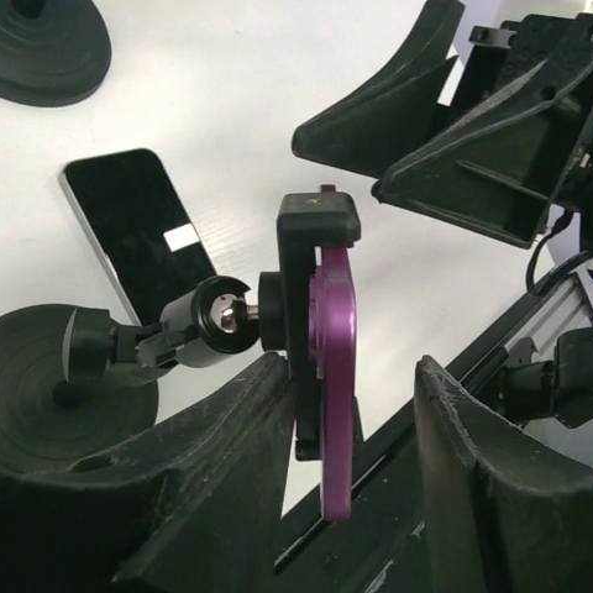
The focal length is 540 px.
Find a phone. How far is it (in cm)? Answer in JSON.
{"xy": [134, 219], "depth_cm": 36.5}
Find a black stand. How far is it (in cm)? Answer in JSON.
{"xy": [25, 46], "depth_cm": 33.8}
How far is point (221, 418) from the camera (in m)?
0.095
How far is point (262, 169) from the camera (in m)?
0.468
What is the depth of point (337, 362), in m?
0.120
